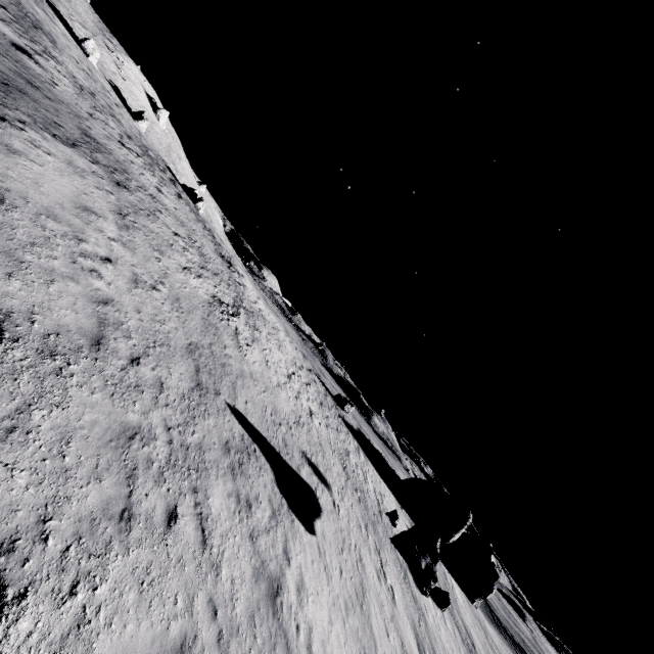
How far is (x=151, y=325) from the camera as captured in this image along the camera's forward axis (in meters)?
10.8

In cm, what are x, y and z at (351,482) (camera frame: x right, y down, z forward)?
(172, 1118, 2347)

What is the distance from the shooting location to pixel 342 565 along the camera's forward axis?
14117mm

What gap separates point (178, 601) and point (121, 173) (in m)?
17.8

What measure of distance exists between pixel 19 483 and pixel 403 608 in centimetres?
2135

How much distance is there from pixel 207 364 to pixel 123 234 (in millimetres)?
5932

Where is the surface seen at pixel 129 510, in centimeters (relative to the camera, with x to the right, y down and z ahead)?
(-372, 345, 616)

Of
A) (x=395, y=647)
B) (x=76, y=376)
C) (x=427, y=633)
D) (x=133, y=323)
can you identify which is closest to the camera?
(x=76, y=376)

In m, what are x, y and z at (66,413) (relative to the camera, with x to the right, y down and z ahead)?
(-4.88, 1.62, 6.14)

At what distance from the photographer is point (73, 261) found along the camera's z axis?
29.2 ft

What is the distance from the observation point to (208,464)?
369 inches

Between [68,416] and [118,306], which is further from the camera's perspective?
[118,306]

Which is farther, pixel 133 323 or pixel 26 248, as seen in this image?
pixel 133 323

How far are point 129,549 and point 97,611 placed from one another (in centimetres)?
99

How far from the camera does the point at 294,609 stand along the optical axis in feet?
30.3

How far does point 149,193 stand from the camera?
1852 cm

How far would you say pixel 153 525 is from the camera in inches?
255

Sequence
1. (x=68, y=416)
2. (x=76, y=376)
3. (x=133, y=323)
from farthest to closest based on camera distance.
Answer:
(x=133, y=323)
(x=76, y=376)
(x=68, y=416)

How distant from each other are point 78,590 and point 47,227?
8.51 metres

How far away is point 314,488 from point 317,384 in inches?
694

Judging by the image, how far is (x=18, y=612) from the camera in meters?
4.00

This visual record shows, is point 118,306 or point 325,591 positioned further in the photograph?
point 325,591

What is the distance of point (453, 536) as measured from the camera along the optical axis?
138 feet
